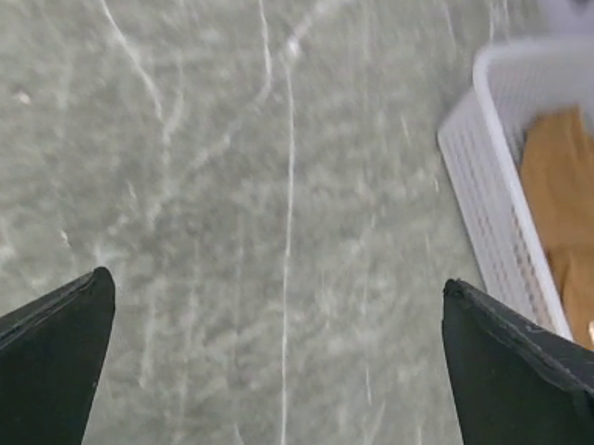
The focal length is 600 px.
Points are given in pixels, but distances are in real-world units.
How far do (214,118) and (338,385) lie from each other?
235 millimetres

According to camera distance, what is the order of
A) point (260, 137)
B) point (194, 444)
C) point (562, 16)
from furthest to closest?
1. point (562, 16)
2. point (260, 137)
3. point (194, 444)

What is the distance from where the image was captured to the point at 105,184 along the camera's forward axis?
0.430 meters

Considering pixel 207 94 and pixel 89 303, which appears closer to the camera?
pixel 89 303

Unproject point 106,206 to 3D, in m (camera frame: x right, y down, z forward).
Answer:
(-0.135, -0.011, 0.426)

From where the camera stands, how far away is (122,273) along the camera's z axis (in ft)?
1.377

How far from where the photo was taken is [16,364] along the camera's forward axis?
0.326 ft

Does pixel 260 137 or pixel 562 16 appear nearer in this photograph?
pixel 260 137

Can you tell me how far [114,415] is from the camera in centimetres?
39.6

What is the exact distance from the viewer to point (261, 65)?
517 millimetres

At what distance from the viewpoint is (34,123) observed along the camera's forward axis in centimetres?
41.7

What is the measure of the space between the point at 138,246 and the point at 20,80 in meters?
0.143

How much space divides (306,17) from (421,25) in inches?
5.49

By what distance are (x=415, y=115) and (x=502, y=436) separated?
506 millimetres

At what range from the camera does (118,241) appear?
16.71 inches

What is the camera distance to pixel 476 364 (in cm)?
12.1

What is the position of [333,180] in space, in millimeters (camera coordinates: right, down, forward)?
(32, -37, 521)

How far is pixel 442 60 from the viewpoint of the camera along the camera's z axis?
62.3cm

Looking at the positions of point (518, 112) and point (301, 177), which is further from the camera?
point (518, 112)

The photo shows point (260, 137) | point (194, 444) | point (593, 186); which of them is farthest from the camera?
point (593, 186)

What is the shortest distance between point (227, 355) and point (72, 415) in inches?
12.68

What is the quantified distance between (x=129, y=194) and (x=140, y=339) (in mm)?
105

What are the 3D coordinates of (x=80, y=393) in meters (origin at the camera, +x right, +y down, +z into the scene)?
(-0.046, 0.037, 0.129)
